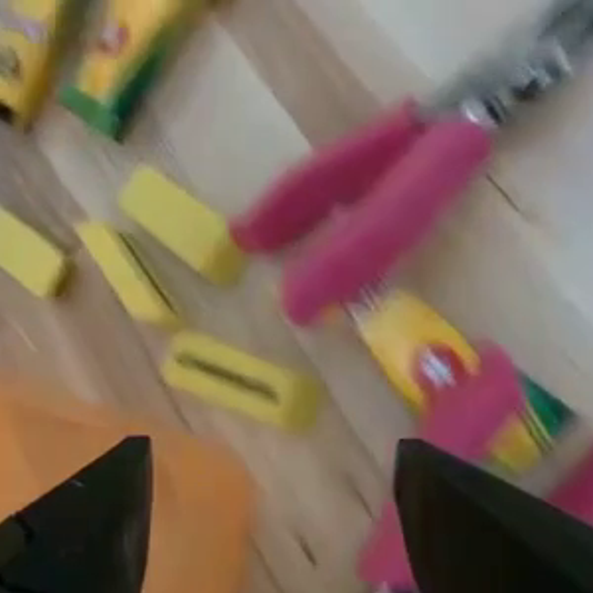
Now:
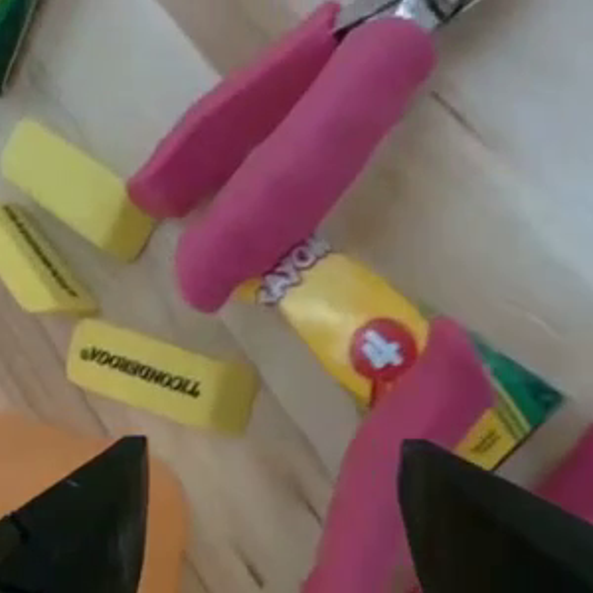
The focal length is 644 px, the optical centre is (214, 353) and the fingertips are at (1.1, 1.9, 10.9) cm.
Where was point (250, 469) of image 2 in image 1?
[311, 463]
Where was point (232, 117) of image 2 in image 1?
[321, 180]
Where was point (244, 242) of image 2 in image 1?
[330, 276]
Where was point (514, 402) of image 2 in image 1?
[540, 419]
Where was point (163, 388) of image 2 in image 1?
[245, 390]
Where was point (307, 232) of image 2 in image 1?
[380, 273]
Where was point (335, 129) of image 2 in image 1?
[409, 198]
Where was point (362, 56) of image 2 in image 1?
[436, 147]
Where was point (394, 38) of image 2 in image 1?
[462, 136]
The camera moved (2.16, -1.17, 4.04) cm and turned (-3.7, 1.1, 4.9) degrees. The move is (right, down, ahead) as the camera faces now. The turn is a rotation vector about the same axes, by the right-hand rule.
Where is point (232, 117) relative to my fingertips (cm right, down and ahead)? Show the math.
Match in image 1: (321, 180)
Lens distortion: small
Corrected for the turn = (321, 180) rotated by (3.7, -1.1, -4.9) degrees = (293, 127)
Parallax in x = 293 - 232 = 61 px
Pixels from centre = 293 - 214 = 79 px
Depth = (focal length * move right - pixels from centre * move ahead) / parallax = (644 * 2.16 - 79 * 4.04) / 61 = (1391.04 - 319.16) / 61 = 1071.88 / 61 = 17.6 cm
Right of the camera = (x - centre x) * depth / focal length = (232 - 214) * 17.6 / 644 = 0.5 cm
Down from the camera = (y - centre y) * depth / focal length = (117 - 353) * 17.6 / 644 = -6.4 cm
Offset = (right, down, depth) - fingertips = (0.5, -6.4, 17.6) - (1.1, 1.9, 10.9) = (-0.6, -8.3, 6.7) cm
Between the fingers? no
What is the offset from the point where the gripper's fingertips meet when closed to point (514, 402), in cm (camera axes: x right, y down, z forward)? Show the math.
Match in image 1: (540, 419)
Lens distortion: small
Corrected for the turn = (540, 419) rotated by (3.7, -1.1, -4.9) degrees = (526, 350)
Parallax in y = 350 - 402 = -52 px
Pixels from centre = 350 - 353 = -3 px
Depth = (focal length * move down - pixels from centre * move ahead) / parallax = (644 * (-1.17) - (-3) * 4.04) / (-52) = (-753.48 - (-12.12)) / (-52) = -741.36 / (-52) = 14.3 cm
Right of the camera = (x - centre x) * depth / focal length = (514 - 214) * 14.3 / 644 = 6.7 cm
Down from the camera = (y - centre y) * depth / focal length = (402 - 353) * 14.3 / 644 = 1.1 cm
Offset = (right, down, depth) - fingertips = (6.7, 1.1, 14.3) - (1.1, 1.9, 10.9) = (5.6, -0.8, 3.4) cm
Between the fingers? no
